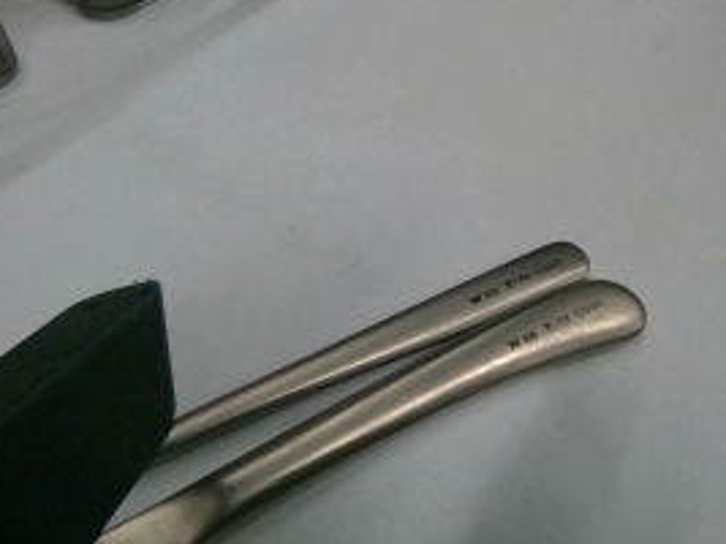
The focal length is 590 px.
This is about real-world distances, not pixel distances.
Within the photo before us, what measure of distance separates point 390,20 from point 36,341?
0.181 metres

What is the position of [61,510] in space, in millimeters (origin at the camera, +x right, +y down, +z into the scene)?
(-32, 25, 66)

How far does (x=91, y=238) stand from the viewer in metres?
0.150

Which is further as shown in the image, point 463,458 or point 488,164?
point 488,164

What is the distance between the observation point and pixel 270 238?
6.07 inches

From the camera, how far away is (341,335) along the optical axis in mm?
140

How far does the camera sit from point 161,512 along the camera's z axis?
11.3 centimetres

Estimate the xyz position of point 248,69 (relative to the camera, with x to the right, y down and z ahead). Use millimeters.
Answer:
(-36, -65, 192)

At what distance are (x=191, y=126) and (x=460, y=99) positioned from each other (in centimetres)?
8.5

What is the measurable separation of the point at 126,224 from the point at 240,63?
7.1cm

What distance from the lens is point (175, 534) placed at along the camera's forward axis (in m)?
0.111

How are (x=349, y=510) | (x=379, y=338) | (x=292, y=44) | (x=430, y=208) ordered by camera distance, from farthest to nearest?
1. (x=292, y=44)
2. (x=430, y=208)
3. (x=379, y=338)
4. (x=349, y=510)

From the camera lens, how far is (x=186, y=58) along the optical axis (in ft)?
0.631

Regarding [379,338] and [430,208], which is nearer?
[379,338]

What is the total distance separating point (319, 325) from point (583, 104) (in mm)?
124

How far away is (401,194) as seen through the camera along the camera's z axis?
16.6cm

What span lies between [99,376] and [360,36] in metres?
0.169

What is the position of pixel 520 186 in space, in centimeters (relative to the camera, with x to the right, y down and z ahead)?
(4.7, -2.5, 17.2)

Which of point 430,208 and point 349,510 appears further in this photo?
point 430,208

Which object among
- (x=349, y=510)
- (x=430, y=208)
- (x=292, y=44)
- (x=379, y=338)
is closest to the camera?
(x=349, y=510)

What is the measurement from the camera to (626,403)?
134 millimetres

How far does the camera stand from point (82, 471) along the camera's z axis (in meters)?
0.069

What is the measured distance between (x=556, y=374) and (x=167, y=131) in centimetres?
12.5
